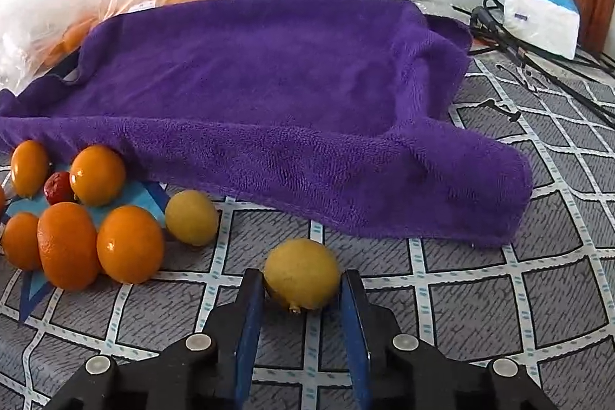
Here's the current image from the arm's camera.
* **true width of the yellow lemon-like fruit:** 0.03 meters.
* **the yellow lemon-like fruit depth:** 0.11 meters.
